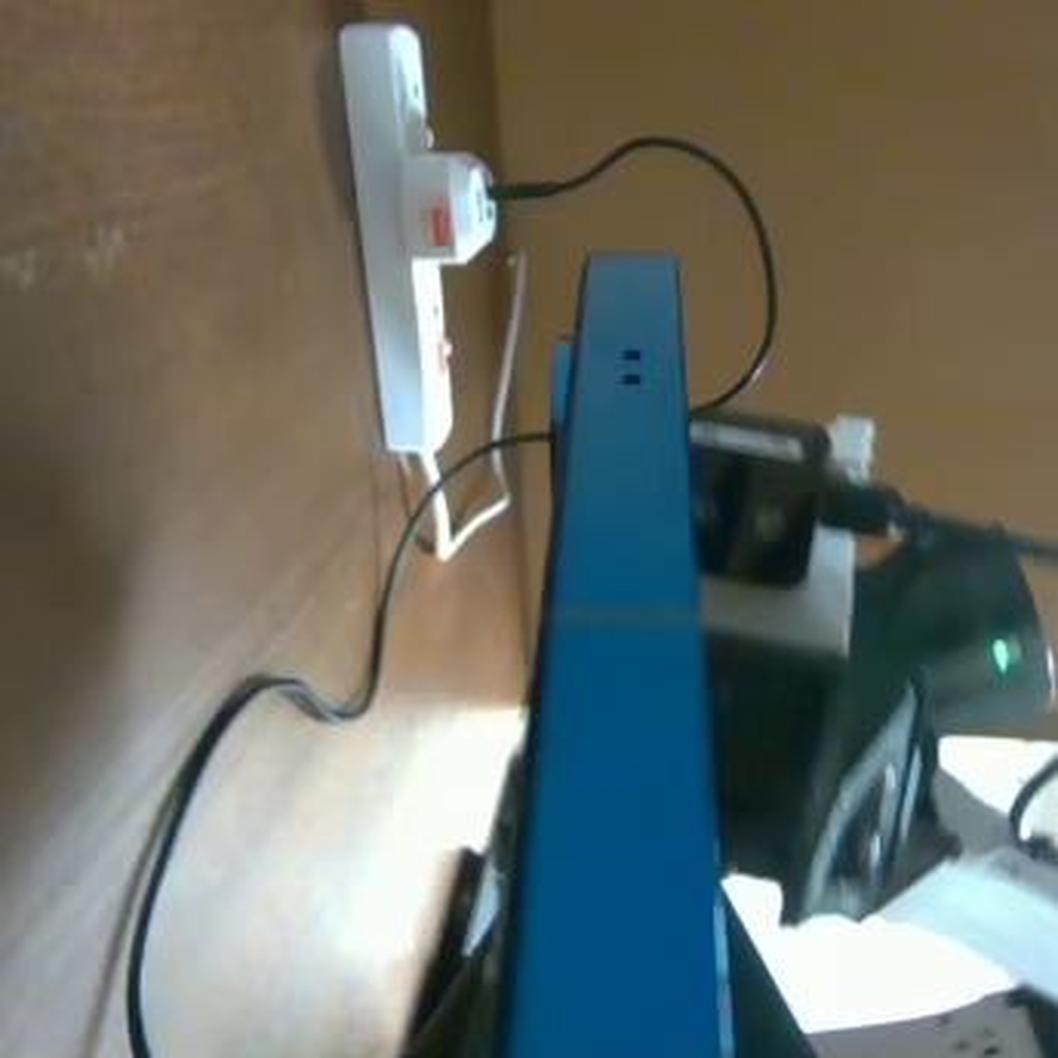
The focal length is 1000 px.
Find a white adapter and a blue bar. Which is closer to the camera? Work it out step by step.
White adapter: pixel (425, 189), depth ≈ 46.5 cm
Blue bar: pixel (616, 985), depth ≈ 7.0 cm
Compare the depths: 7.0 < 46.5
Closer: blue bar
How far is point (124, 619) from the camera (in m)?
0.285
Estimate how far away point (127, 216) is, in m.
0.286
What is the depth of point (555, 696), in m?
0.089
